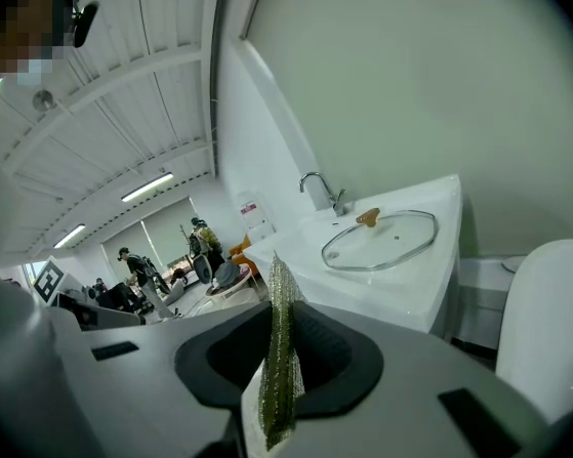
Is the spot at pixel [320, 226] more distant from the camera than 60cm?
a) Yes
b) No
Answer:
a
what is distance of the spot at pixel [247, 114] to the camera
a) 118.8cm
b) 219.7cm
c) 406.3cm
Answer:
a
Work out how far the spot at pixel [234, 146] is from the camera's viewpoint.
a) 190.6cm
b) 555.9cm
c) 949.3cm
d) 325.5cm
Answer:
a
Which of the spot at pixel [260, 216] and the spot at pixel [249, 356] is at the greater distance from the camera?
a) the spot at pixel [260, 216]
b) the spot at pixel [249, 356]
Answer:
a
How far is the spot at pixel [272, 135] from where the picture was taken?
a) 50.1cm
b) 104.2cm
c) 150.3cm
d) 72.3cm
Answer:
b
Work out how far the spot at pixel [213, 171] is from the camera's viewpoint.
a) 196.3cm
b) 139.3cm
c) 389.3cm
d) 276.4cm
Answer:
c
